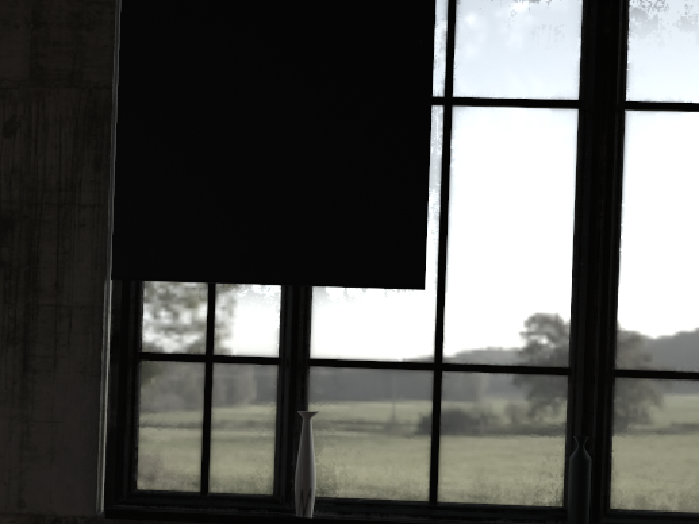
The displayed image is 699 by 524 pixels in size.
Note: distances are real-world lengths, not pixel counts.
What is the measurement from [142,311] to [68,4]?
48.0 inches

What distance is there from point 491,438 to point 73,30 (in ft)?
7.44

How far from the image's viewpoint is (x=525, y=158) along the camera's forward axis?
479cm

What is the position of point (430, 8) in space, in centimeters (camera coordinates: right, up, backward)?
(30, 96, -475)

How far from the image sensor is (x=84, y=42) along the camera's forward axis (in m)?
4.69

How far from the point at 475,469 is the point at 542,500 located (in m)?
0.29

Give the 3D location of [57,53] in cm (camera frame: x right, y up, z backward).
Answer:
(-113, 81, -468)

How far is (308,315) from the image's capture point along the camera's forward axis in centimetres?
470

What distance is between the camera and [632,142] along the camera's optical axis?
15.8 feet

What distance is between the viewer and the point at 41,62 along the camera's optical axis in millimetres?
4675

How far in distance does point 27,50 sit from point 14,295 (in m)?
0.95

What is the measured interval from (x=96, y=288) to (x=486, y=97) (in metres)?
1.68

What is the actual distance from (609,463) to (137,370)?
187 centimetres

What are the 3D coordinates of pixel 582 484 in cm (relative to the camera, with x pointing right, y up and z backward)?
(87, -84, -453)

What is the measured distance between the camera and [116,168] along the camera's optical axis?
4.66m

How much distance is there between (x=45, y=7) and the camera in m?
4.70

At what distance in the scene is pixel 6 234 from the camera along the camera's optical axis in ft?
15.1

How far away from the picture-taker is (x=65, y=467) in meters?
4.51
